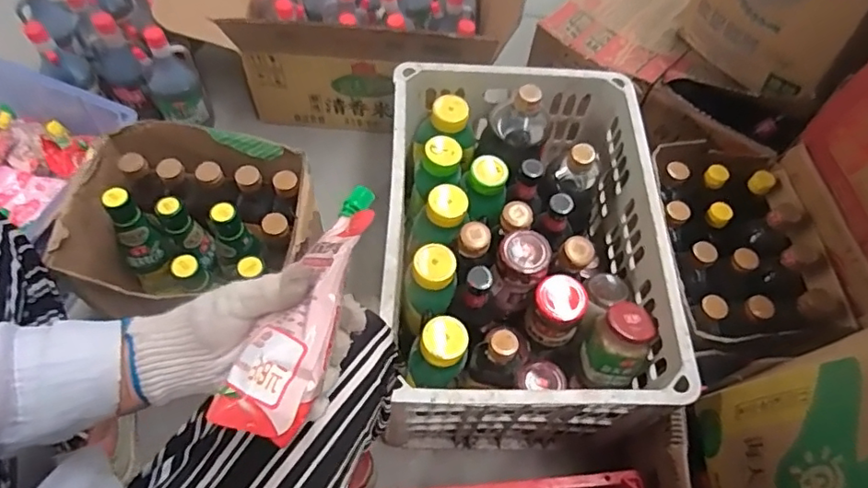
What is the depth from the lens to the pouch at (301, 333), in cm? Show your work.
Edges: (371, 191), (233, 429)
Real size across the line of sight ≈ 17.5 cm
Size in pixels = √((371 - 233)² + (429 - 191)²) = 275 px
Focal length ≈ 570 px
Distance = focal length × real size / size in pixels = 570 × 17.5 / 275 = 36.3 cm
